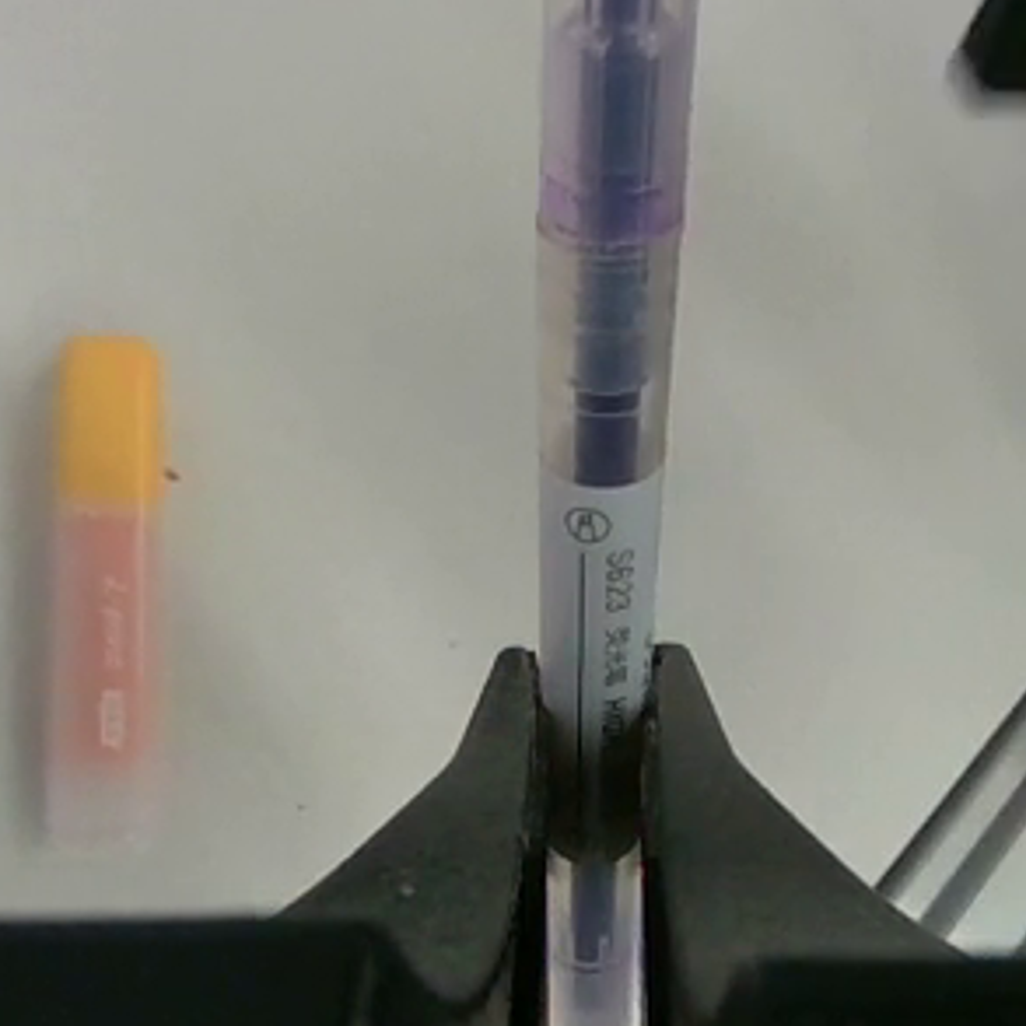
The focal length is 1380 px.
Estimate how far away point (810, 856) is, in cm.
9.0
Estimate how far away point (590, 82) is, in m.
0.082
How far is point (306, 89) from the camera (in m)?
0.393
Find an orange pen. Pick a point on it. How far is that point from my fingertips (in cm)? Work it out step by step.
Where the fingertips would meet: pixel (595, 675), depth: about 14.9 cm
Orange pen: pixel (106, 775), depth: about 29.5 cm
Forward = object depth - fingertip depth = 29.5 - 14.9 = 14.6 cm
Right of the fingertips: about -10.7 cm
Down from the fingertips: about 4.0 cm
Straight-line distance = sqrt(forward^2 + right^2 + down^2) = sqrt(14.6^2 + (-10.7)^2 + 4.0^2) = 18.5 cm
